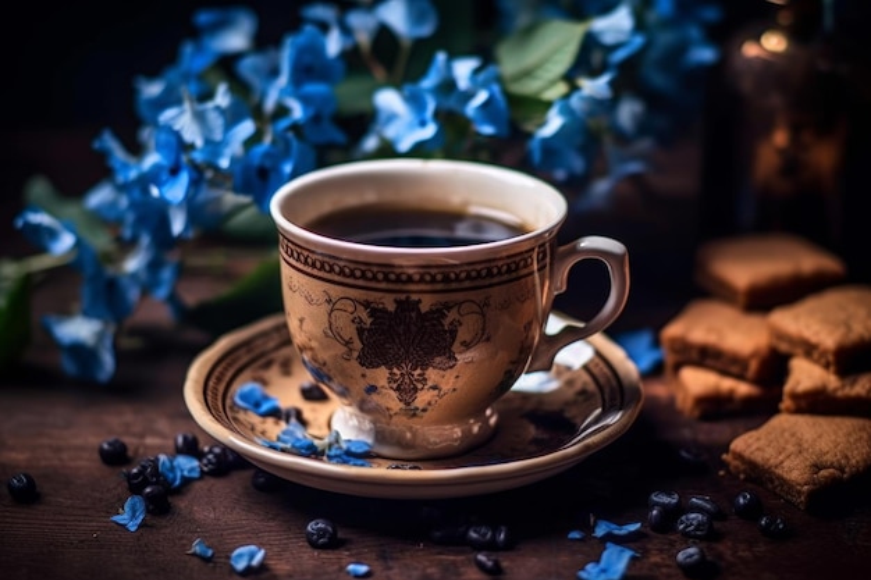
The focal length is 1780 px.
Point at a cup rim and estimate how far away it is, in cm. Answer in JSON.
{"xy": [405, 168], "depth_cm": 59.5}
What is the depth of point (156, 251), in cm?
64.1
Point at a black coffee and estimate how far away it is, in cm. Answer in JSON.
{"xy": [415, 227], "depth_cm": 59.0}
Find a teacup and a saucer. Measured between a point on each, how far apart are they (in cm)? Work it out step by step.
Teacup: pixel (429, 292), depth ≈ 52.3 cm
Saucer: pixel (497, 463), depth ≈ 53.5 cm
Offset in the image plane ≈ 5.5 cm
Depth offset = 53.5 - 52.3 = 1.2 cm
Straight-line distance = √(offset in the image plane² + depth offset²) = √(5.5² + 1.2²) = 5.6 cm
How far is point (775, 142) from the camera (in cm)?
67.1
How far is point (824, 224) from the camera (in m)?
0.683
